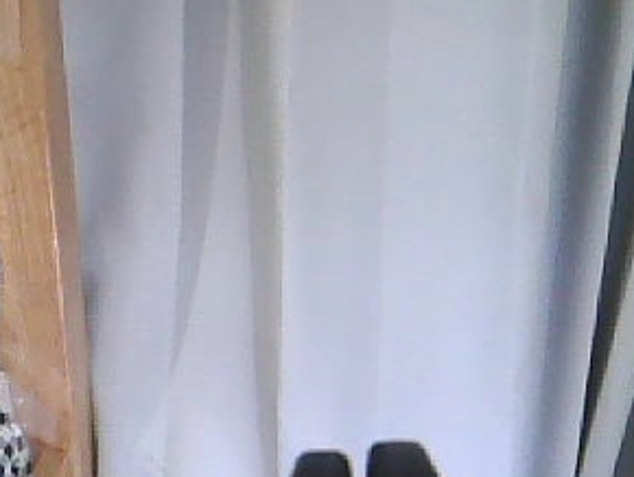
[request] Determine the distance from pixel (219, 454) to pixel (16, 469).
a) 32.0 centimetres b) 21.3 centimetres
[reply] b
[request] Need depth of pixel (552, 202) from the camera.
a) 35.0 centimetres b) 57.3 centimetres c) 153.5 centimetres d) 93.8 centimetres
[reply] d
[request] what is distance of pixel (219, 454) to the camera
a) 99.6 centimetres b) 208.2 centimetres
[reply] a
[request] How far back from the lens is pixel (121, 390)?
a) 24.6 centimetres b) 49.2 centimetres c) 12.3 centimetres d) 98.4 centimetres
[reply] d
